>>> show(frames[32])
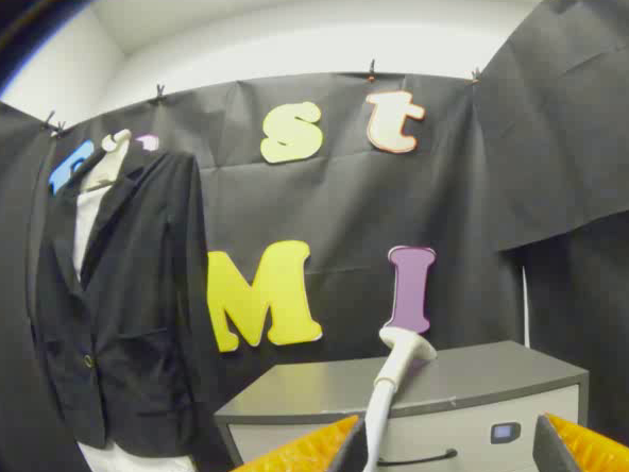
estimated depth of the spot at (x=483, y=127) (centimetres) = 98.3
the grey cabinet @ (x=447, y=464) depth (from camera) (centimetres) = 33.1
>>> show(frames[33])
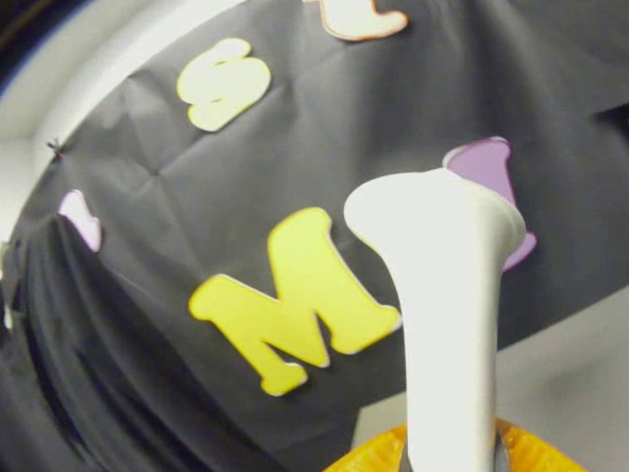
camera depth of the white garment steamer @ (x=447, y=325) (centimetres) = 12.0
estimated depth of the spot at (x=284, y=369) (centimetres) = 68.8
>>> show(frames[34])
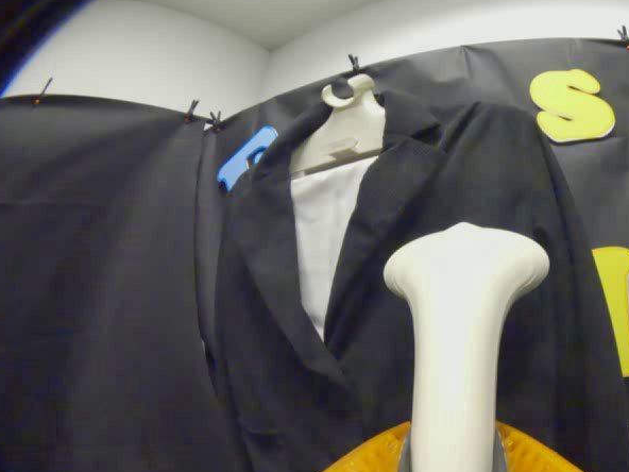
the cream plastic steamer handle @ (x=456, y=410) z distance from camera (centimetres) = 9.8
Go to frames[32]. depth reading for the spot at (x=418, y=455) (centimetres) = 34.1
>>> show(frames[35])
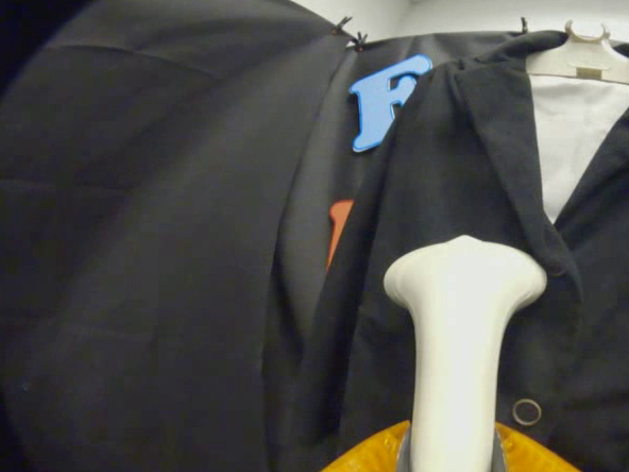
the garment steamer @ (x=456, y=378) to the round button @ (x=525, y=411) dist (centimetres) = 13.7
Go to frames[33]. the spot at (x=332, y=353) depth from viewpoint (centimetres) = 67.1
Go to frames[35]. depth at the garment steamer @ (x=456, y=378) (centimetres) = 10.9
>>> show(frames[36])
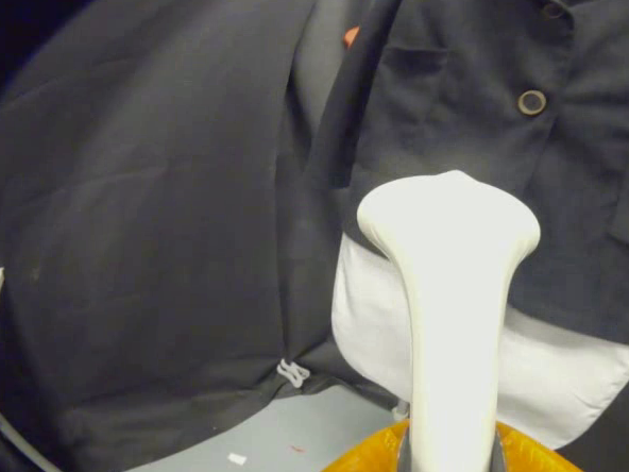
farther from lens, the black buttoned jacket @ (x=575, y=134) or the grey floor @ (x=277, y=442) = grey floor
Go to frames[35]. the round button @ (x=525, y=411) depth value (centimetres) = 17.5
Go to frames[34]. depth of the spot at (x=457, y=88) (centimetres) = 77.1
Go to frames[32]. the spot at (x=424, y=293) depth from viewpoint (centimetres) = 96.7
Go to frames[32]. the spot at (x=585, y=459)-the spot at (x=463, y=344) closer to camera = spot at (x=585, y=459)
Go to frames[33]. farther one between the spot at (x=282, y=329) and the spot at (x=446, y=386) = spot at (x=282, y=329)
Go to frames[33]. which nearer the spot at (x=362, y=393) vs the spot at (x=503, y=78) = spot at (x=503, y=78)
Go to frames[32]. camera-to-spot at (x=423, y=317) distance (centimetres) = 95.2
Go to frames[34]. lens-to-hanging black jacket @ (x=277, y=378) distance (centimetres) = 33.6
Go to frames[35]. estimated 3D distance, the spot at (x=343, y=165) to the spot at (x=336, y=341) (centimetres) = 73.5
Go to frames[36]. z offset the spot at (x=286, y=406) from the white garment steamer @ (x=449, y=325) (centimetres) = 113.5
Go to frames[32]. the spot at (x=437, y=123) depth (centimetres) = 105.9
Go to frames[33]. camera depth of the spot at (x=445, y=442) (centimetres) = 9.2
